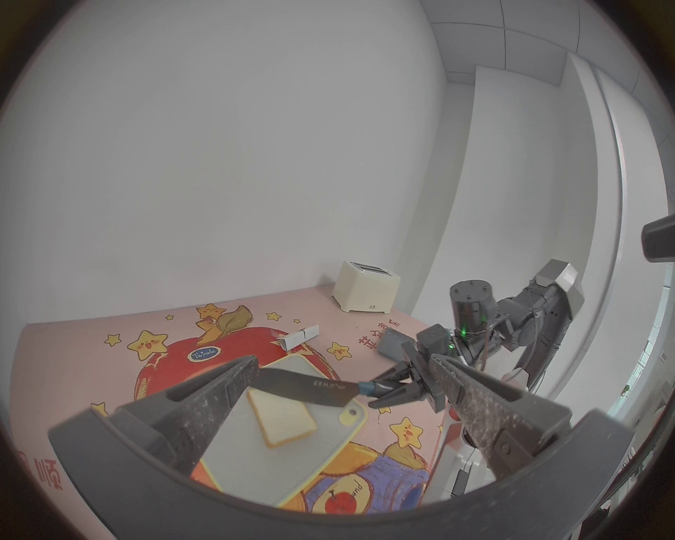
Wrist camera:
**Checking: how far is the surface at column 254, row 173 from my camera right now (meters)?**
Roughly 0.398m

**Estimate how far from the lens the surface at column 397, row 270 is. Report lengths in meters.**
Roughly 1.552m

**Of the two, the surface at column 228, row 251 and the surface at column 345, row 105, which one is farther back?**
The surface at column 345, row 105

